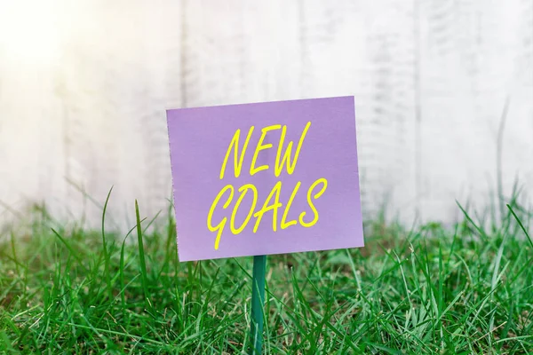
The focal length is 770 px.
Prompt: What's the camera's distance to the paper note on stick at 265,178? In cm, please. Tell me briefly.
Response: The depth is 57.5 cm.

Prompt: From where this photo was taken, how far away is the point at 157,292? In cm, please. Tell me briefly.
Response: Maybe 69.5 cm.

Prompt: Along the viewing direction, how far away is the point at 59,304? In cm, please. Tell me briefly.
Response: About 64.1 cm.

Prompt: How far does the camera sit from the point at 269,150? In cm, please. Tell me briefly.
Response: Depth: 57.5 cm.

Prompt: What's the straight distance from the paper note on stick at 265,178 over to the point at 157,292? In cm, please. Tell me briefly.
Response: That's roughly 18.5 cm.

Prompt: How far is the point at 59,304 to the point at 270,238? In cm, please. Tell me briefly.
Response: I'd say 19.6 cm.

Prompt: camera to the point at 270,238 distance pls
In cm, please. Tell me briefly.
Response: Close to 57.9 cm.

